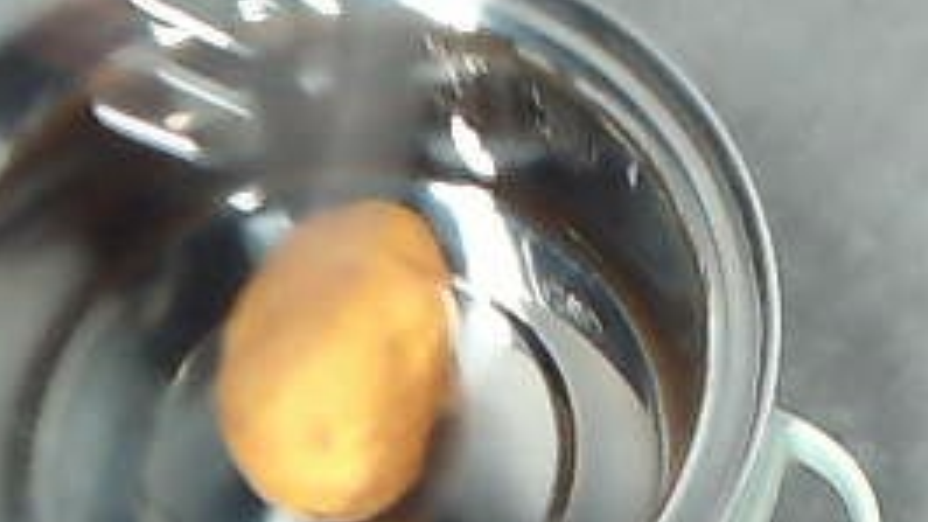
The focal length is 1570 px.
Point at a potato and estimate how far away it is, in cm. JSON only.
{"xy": [341, 327], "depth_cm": 42.2}
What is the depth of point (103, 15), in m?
0.430
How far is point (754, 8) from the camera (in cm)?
59.4
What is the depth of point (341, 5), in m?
0.430
